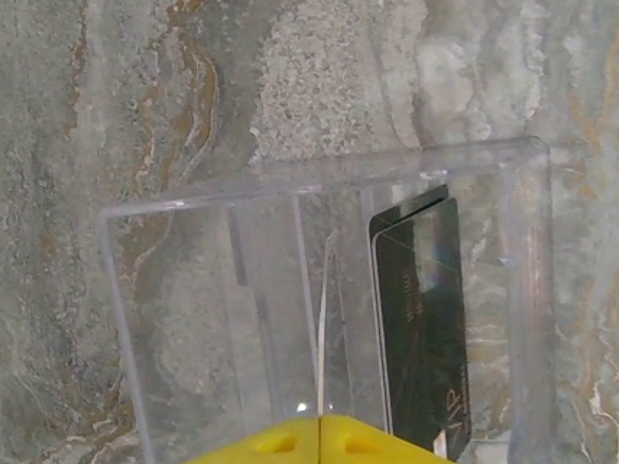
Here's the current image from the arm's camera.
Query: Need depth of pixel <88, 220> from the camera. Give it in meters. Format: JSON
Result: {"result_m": 0.216}
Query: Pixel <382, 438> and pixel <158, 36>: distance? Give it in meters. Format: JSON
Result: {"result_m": 0.161}
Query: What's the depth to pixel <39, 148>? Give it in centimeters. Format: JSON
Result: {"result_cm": 21.3}
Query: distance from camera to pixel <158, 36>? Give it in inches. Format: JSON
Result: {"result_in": 7.6}
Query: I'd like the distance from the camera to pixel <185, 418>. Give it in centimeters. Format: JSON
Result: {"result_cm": 22.6}
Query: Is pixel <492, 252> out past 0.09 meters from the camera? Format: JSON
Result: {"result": true}
